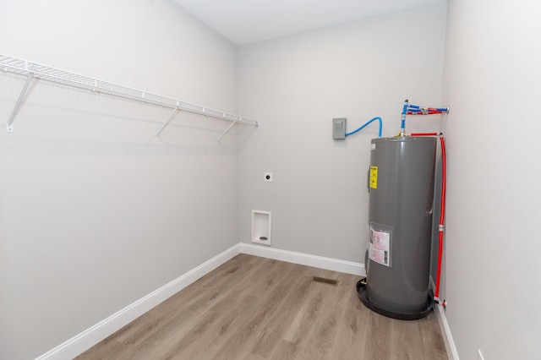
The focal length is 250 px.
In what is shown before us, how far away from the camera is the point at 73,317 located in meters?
1.66

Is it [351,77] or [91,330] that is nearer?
[91,330]

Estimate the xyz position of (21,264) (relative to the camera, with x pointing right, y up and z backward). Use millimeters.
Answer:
(-1383, -467, -1410)

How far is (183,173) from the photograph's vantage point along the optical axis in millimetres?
2488

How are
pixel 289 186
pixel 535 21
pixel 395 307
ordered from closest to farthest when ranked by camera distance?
pixel 535 21
pixel 395 307
pixel 289 186

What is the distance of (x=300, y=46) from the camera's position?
9.53ft

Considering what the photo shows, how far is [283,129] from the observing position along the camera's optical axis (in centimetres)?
308

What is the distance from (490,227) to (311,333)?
4.54 ft

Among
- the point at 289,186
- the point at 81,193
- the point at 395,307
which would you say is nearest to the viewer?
the point at 81,193

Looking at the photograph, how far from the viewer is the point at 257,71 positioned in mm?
3166

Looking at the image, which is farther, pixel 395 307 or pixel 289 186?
pixel 289 186

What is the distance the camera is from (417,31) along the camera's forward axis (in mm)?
2396

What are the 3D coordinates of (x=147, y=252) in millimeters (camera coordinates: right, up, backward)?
(-1046, -615, -2158)

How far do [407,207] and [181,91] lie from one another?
2.24m

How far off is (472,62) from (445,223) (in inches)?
46.6

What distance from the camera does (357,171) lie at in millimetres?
2736

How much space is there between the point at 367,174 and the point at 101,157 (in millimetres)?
2377

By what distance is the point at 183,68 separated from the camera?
95.7 inches

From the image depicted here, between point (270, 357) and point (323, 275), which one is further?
point (323, 275)

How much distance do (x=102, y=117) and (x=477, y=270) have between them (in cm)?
243

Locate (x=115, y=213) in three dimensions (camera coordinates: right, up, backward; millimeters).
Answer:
(-1153, -248, -1887)

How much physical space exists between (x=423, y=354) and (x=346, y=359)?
53 cm

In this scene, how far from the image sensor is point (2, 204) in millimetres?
1329
